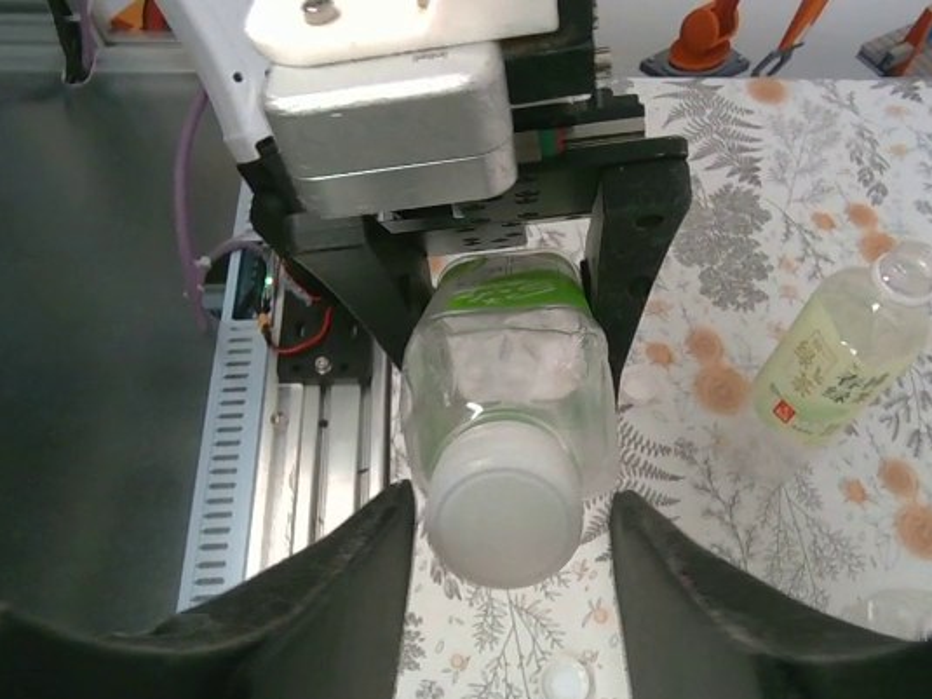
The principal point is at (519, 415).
Operator: Determine the vector, in cm, from the camera's origin to the yellowish bottle, with components along x right, y down, z forward.
Robot: (16.7, -2.8, 36.0)
